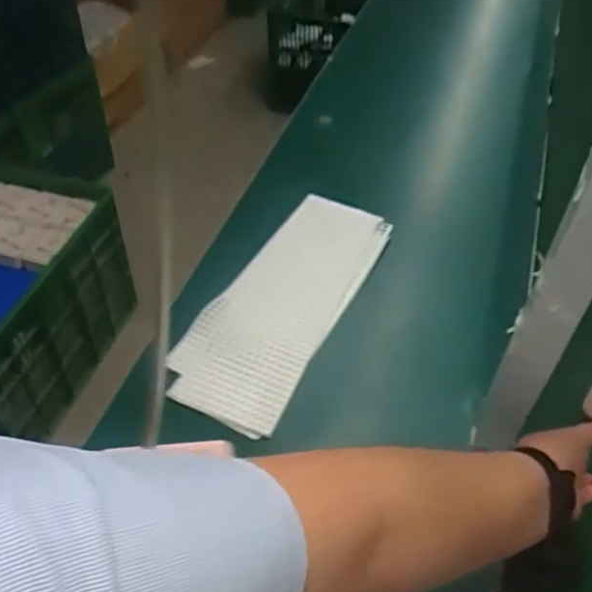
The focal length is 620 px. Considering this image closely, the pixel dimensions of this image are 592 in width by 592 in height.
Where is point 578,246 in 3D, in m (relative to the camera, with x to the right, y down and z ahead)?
(0.206, -0.036, 0.462)

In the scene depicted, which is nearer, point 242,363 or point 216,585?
point 216,585

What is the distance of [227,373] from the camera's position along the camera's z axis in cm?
73.2

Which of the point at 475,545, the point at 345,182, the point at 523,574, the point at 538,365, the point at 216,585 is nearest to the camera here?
the point at 216,585

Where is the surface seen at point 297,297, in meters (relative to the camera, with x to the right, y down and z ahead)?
(0.002, 0.003, 0.808)

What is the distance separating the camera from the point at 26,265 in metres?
1.413

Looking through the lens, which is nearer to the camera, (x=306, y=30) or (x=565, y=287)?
(x=565, y=287)

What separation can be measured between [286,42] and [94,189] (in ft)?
2.961

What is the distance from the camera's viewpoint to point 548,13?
52.41 inches

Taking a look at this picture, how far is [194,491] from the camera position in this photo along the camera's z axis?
27.0cm

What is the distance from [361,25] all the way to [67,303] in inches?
34.42

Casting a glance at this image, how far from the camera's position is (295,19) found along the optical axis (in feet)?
6.349

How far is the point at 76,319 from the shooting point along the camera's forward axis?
4.915 ft

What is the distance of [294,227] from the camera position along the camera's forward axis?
0.895 meters

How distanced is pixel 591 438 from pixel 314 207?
494mm

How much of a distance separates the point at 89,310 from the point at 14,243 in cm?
25.4

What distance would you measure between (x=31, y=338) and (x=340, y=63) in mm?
832

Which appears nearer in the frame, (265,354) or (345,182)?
(265,354)

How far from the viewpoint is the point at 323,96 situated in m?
1.091

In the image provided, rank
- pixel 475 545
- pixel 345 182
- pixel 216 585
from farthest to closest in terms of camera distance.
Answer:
pixel 345 182 → pixel 475 545 → pixel 216 585

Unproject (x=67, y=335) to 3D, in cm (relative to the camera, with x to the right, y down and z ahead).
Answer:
(-54.8, 9.5, 146.3)

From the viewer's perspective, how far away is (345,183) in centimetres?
115.3

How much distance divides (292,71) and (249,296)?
162.6 cm
